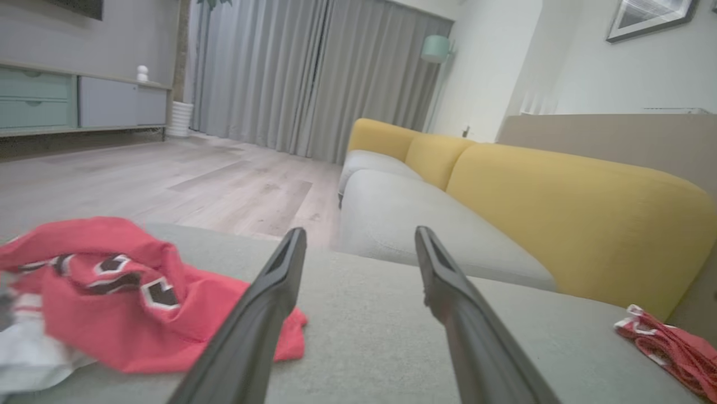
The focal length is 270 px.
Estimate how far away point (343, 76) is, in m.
3.414
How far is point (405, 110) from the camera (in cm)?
358.0
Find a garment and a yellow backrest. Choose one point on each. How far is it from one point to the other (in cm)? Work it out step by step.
Garment: at (135, 307), depth ≈ 21.0 cm
Yellow backrest: at (613, 222), depth ≈ 66.4 cm
Difference across the image ≈ 82.0 cm
Depth difference = 66.4 - 21.0 = 45.4 cm
Straight-line distance = √(difference across the image² + depth difference²) = √(82.0² + 45.4²) = 93.7 cm
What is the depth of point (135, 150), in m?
2.021
